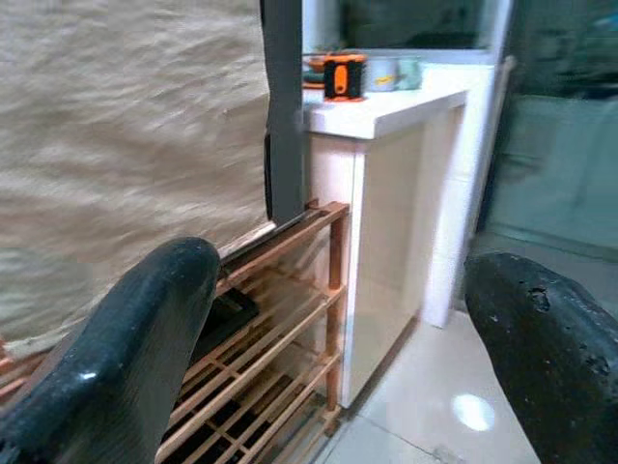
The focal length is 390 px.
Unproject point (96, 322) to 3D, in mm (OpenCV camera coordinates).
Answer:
(-34, 15, 62)

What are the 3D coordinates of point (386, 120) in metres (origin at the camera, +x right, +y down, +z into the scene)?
(0.130, -0.182, 0.659)

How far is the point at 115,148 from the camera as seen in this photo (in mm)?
354

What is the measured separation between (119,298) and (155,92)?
35.3cm

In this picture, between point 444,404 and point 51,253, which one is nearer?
point 51,253

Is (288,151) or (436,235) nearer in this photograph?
(288,151)

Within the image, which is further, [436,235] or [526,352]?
[436,235]

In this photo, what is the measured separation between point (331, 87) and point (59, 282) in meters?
0.587

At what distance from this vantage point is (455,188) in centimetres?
101.9

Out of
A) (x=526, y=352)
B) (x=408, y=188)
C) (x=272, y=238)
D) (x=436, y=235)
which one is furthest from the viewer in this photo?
(x=436, y=235)

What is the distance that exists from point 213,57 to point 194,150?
99 mm

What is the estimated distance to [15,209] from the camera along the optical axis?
12.15 inches

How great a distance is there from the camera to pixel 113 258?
0.377 meters

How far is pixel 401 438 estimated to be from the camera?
0.904 m

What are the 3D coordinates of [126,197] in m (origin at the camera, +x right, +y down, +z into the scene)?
(-0.175, -0.029, 0.373)

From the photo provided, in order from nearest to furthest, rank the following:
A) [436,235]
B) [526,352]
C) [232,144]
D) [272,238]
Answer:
[526,352] → [232,144] → [272,238] → [436,235]

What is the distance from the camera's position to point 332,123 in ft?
2.163

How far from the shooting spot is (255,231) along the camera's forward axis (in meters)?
0.527

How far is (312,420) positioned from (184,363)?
35.09 inches

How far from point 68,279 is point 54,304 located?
0.080 ft

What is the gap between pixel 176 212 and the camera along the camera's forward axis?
420mm

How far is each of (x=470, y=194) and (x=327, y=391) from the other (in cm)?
60.4

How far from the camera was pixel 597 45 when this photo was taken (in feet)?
3.262
